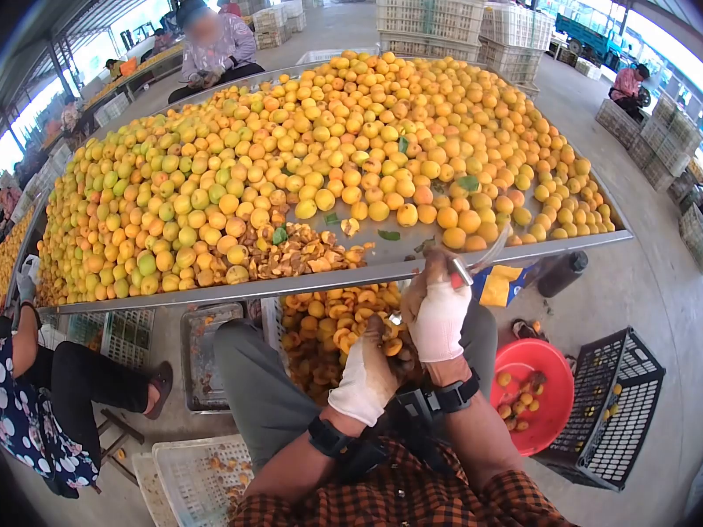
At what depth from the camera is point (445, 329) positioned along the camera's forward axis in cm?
27.6

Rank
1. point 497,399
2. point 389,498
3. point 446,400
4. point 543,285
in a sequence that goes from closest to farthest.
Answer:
point 389,498 → point 446,400 → point 497,399 → point 543,285

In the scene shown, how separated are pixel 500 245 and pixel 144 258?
2.152 feet

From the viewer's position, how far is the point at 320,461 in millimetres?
251

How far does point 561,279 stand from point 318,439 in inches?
37.77

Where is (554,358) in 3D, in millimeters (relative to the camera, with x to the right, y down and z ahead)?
(678, 322, 675)

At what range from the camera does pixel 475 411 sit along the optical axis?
256 millimetres

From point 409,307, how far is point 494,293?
66.1 centimetres

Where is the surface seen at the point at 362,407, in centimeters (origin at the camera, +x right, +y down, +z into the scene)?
(1.1, 16.2, 27.2)

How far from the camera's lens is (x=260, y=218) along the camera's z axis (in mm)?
545

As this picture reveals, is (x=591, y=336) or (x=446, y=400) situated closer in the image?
(x=446, y=400)

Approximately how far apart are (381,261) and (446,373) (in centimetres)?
27.0

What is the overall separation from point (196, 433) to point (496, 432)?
960 mm

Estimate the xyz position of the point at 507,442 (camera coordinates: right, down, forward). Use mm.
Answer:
(189, 223, 235)

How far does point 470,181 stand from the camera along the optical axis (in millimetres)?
551

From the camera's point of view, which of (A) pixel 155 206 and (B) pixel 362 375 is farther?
(A) pixel 155 206

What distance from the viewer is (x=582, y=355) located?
73.1cm

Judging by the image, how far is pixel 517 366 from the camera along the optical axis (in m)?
0.731

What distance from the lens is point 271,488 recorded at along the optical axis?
224 millimetres

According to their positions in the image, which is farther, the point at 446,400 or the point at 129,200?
the point at 129,200

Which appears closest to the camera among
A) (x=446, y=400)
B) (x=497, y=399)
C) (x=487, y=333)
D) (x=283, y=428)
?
(x=446, y=400)

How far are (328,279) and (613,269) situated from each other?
1.459m

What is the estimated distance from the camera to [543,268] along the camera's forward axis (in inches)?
31.81
